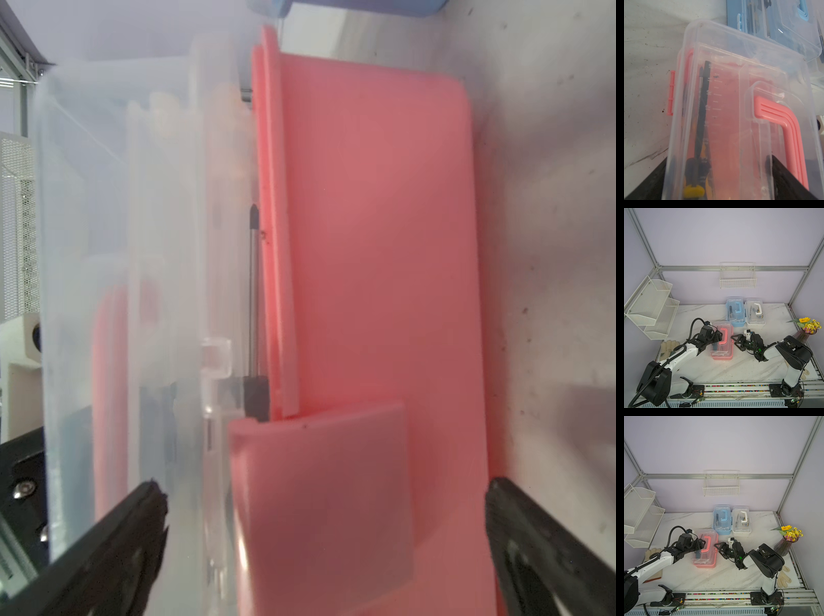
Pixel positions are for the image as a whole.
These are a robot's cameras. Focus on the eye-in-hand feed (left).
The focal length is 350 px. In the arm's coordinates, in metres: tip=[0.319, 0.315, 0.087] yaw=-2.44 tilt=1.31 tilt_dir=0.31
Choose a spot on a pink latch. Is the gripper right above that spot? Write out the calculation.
Pink latch: pixel (319, 512)
Going straight down, the gripper lands at: (365, 492)
Offset right in the image ≈ 0.005 m, ignoring height (the point only appears left of the landing spot because of the viewpoint)
Offset up in the image ≈ 0.000 m
Image right, in the arm's axes = (cos(yaw), sin(yaw)) = (cos(-2.44), sin(-2.44)) = (-0.764, -0.645)
Image up, in the arm's axes = (-sin(yaw), cos(yaw)) = (0.645, -0.764)
Move = offset right * image right + offset up * image up = 0.005 * (-0.764, -0.645) + 0.000 * (0.645, -0.764) = (-0.004, -0.003) m
New position = tip + move = (0.319, 0.315) + (-0.004, -0.003) = (0.315, 0.312) m
Distance to move = sqrt((-0.004)^2 + (-0.003)^2) = 0.005 m
Lined up (within 0.02 m)? 0.005 < 0.02, so yes
